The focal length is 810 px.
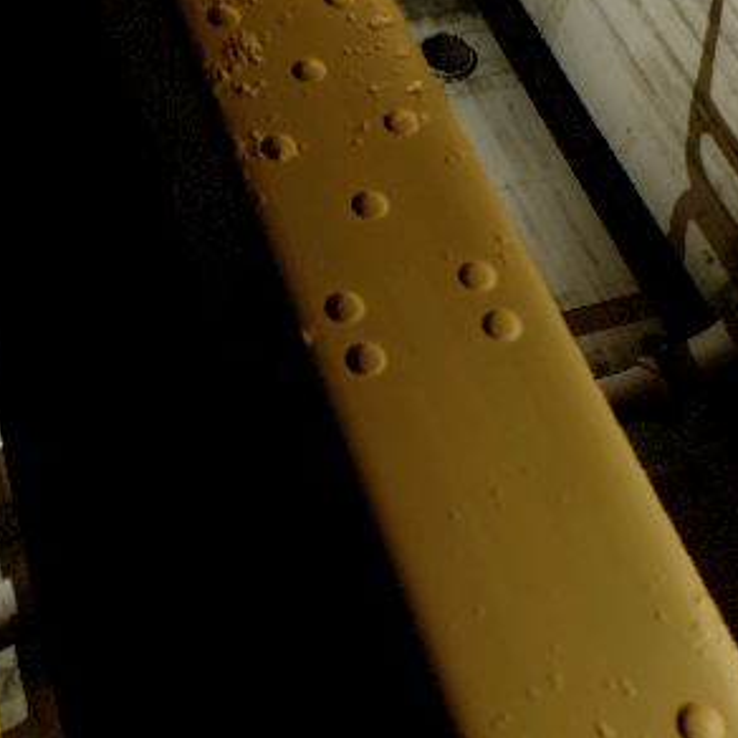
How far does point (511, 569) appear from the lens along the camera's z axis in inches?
25.8

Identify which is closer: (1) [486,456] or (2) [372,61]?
(1) [486,456]

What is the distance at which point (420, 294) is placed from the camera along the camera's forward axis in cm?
79

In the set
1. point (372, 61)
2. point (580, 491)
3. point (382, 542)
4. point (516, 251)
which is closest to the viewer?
point (382, 542)

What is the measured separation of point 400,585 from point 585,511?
17 cm

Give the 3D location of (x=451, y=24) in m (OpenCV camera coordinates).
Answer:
(1.06, -4.62, 12.37)

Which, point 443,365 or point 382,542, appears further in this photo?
point 443,365

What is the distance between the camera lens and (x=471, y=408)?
73cm

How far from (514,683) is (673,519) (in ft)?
28.8

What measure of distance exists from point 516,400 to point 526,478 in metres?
0.08

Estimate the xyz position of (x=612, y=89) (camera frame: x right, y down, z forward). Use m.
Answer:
(2.79, -3.13, 10.53)

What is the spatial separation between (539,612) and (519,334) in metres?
0.26

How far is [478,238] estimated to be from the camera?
84 centimetres

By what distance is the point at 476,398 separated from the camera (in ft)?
2.43

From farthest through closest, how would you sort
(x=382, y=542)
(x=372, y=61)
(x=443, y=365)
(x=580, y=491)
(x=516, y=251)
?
(x=372, y=61), (x=516, y=251), (x=443, y=365), (x=580, y=491), (x=382, y=542)

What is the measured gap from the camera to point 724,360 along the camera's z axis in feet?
26.6

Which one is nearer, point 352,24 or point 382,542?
point 382,542

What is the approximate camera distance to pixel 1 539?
24.5 feet

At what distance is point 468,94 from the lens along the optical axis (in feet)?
38.3

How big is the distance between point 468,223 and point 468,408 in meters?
0.21

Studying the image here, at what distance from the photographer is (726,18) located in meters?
8.80

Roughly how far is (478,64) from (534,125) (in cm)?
124

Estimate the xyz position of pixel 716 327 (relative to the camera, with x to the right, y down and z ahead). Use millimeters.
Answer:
(3245, -302, 8222)
